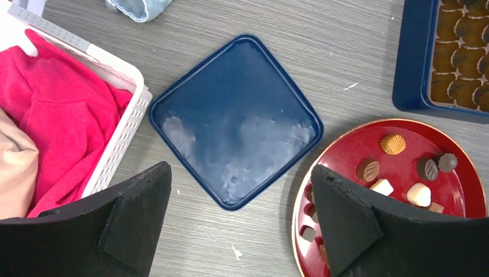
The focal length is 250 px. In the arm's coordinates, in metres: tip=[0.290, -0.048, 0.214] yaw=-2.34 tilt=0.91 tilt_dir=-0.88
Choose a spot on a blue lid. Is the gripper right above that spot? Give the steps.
Blue lid: pixel (234, 120)
Spot straight below the gripper: (222, 157)
Offset right in the picture ≈ 0.017 m
Offset up in the picture ≈ 0.051 m
Picture right, in the arm's axes = (cos(yaw), sin(yaw)) = (cos(-2.34), sin(-2.34)) = (-0.696, -0.718)
Picture up, in the arm's axes = (-sin(yaw), cos(yaw)) = (0.718, -0.696)
Move = offset right × picture right + offset up × picture up = 0.017 × (-0.696, -0.718) + 0.051 × (0.718, -0.696) = (0.025, -0.048) m
Target = tip + move = (0.290, -0.048) + (0.025, -0.048) = (0.315, -0.096) m
Length of the move = √(0.025² + (-0.048)²) = 0.054 m
Lined up (within 0.02 m)? 0.054 ≥ 0.02, so no
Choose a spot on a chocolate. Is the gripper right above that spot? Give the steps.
Chocolate: pixel (369, 167)
Spot straight below the gripper: (222, 157)
Offset right in the picture ≈ 0.209 m
Offset up in the picture ≈ -0.015 m
Picture right, in the arm's axes = (cos(yaw), sin(yaw)) = (cos(-2.34), sin(-2.34)) = (-0.696, -0.718)
Picture up, in the arm's axes = (-sin(yaw), cos(yaw)) = (0.718, -0.696)
Move = offset right × picture right + offset up × picture up = 0.209 × (-0.696, -0.718) + (-0.015) × (0.718, -0.696) = (-0.156, -0.140) m
Target = tip + move = (0.290, -0.048) + (-0.156, -0.140) = (0.134, -0.188) m
Length of the move = √((-0.156)² + (-0.140)²) = 0.210 m
Lined up (within 0.02 m)? 0.210 ≥ 0.02, so no
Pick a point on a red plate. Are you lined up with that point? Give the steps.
Red plate: pixel (457, 190)
Spot straight below the gripper: (222, 157)
Offset right in the picture ≈ 0.370 m
Offset up in the picture ≈ -0.054 m
Picture right, in the arm's axes = (cos(yaw), sin(yaw)) = (cos(-2.34), sin(-2.34)) = (-0.696, -0.718)
Picture up, in the arm's axes = (-sin(yaw), cos(yaw)) = (0.718, -0.696)
Move = offset right × picture right + offset up × picture up = 0.370 × (-0.696, -0.718) + (-0.054) × (0.718, -0.696) = (-0.296, -0.228) m
Target = tip + move = (0.290, -0.048) + (-0.296, -0.228) = (-0.006, -0.276) m
Length of the move = √((-0.296)² + (-0.228)²) = 0.374 m
Lined up (within 0.02 m)? 0.374 ≥ 0.02, so no
